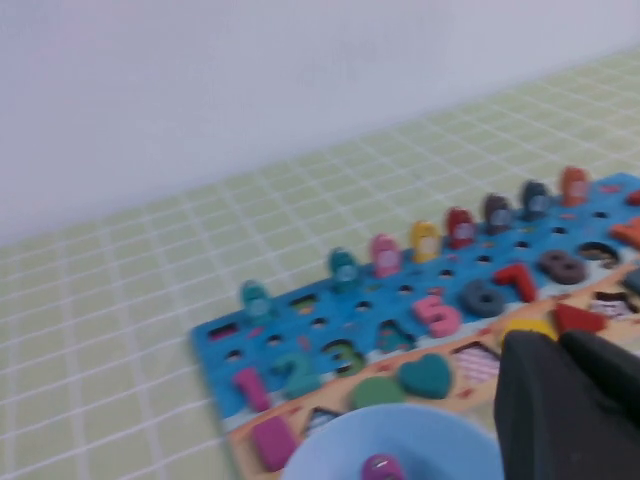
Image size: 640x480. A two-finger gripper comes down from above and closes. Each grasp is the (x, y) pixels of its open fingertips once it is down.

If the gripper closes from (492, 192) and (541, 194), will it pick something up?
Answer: No

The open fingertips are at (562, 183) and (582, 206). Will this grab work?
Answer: Yes

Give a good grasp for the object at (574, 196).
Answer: [[547, 191], [599, 196]]

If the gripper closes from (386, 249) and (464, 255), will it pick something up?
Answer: Yes

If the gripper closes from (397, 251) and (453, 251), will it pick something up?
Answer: Yes

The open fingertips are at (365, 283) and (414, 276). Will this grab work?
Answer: No

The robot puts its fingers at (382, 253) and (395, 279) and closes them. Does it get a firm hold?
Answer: Yes

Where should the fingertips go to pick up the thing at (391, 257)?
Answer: [[362, 270], [410, 262]]

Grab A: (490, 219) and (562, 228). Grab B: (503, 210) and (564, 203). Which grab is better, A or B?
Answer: B

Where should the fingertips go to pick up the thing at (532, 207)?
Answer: [[500, 205], [570, 212]]

